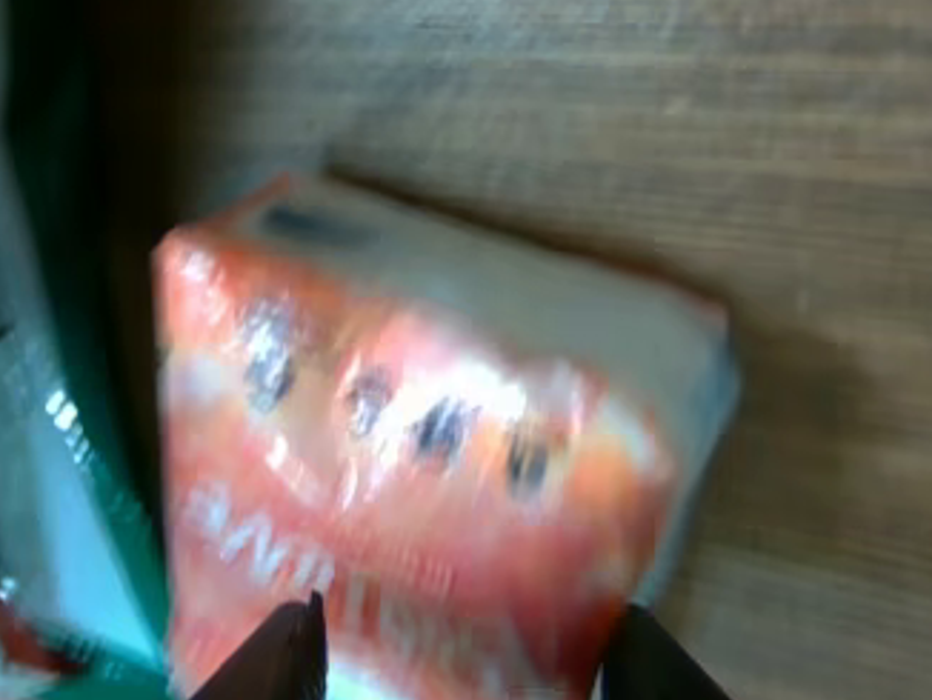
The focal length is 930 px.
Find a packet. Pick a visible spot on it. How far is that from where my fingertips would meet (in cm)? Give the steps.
Where the fingertips would meet: pixel (460, 647), depth ~ 9.5 cm
Packet: pixel (450, 395), depth ~ 7.8 cm
Forward = object depth - fingertip depth = 7.8 - 9.5 = -1.7 cm
Right of the fingertips ~ -0.1 cm
Down from the fingertips ~ -2.7 cm
Distance = sqrt(forward**2 + right**2 + down**2) = sqrt((-1.7)**2 + (-0.1)**2 + (-2.7)**2) = 3.2 cm
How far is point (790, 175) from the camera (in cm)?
8.5
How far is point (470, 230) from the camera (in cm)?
10.2
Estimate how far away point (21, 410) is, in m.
0.127
